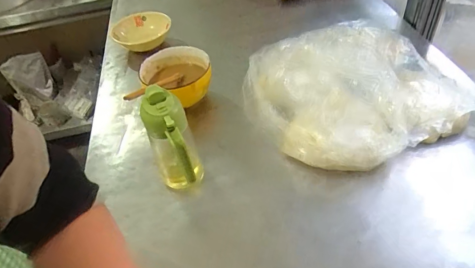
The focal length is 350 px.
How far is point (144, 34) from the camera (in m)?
0.921
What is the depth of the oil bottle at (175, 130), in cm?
54.9
